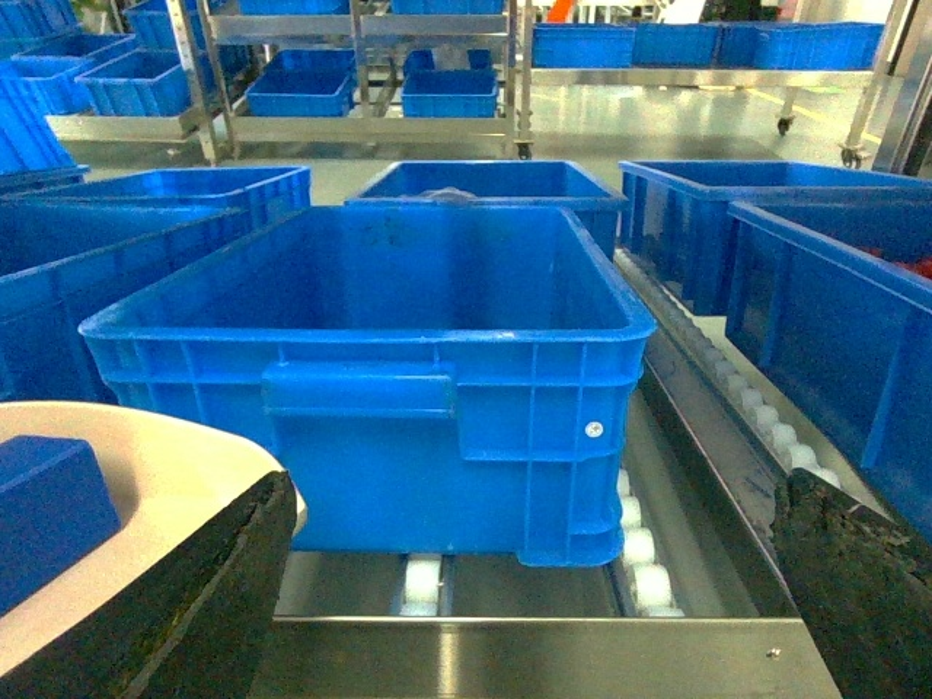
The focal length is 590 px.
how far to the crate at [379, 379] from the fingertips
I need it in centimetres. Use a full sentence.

The crate at [379, 379] is located 21.4 centimeters from the end effector's fingertips.

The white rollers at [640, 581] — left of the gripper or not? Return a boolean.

False

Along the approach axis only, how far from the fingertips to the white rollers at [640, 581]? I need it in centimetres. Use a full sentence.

Along the tool axis, the white rollers at [640, 581] sit beyond the tool tip by 17.9 centimeters.

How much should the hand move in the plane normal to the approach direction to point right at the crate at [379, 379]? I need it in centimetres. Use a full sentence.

The sideways and vertical offset from the gripper's axis to the crate at [379, 379] is 6.2 centimeters left and 9.1 centimeters down.

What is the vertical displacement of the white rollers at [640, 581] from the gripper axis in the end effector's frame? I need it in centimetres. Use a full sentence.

The up/down move of the end effector in its own frame that lines it up with the white rollers at [640, 581] is 24.0 centimeters down.

